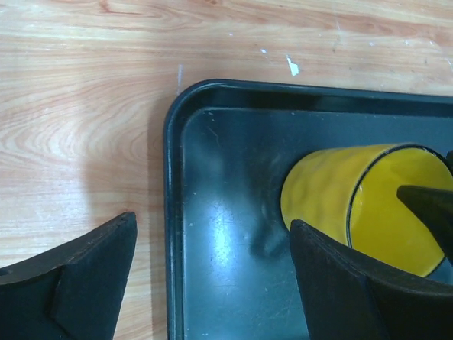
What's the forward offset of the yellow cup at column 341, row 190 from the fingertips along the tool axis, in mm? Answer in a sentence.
The yellow cup at column 341, row 190 lies ahead of the gripper tips, along the gripper axis, by 29 mm.
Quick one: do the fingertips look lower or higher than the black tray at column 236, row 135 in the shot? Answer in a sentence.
In the shot, the fingertips appear lower than the black tray at column 236, row 135.
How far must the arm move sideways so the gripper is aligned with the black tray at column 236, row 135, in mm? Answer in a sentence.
Measured left/right from the fingertips, the black tray at column 236, row 135 sits 16 mm to the right.
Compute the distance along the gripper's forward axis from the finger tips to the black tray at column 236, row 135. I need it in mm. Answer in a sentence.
The along-axis distance from the fingertips to the black tray at column 236, row 135 works out to 95 mm.
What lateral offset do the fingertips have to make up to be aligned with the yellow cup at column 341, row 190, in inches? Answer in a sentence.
To line the gripper up with the yellow cup at column 341, row 190, it needs to move 2.9 in to the right.
